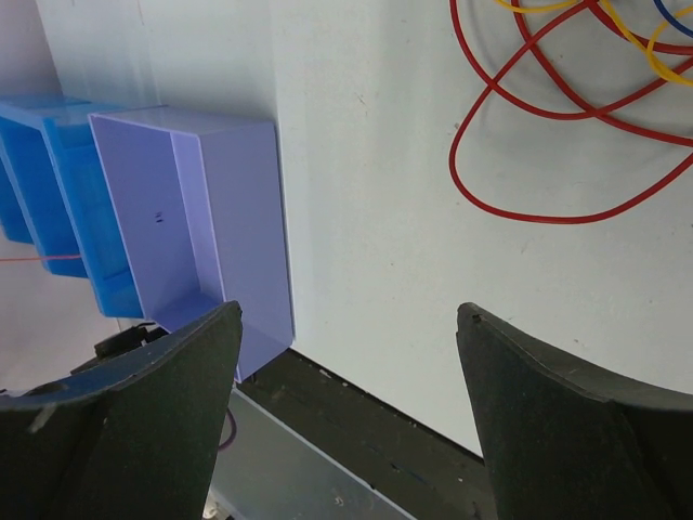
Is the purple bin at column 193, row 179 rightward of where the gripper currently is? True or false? false
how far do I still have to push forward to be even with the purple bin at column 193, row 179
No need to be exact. 26 cm
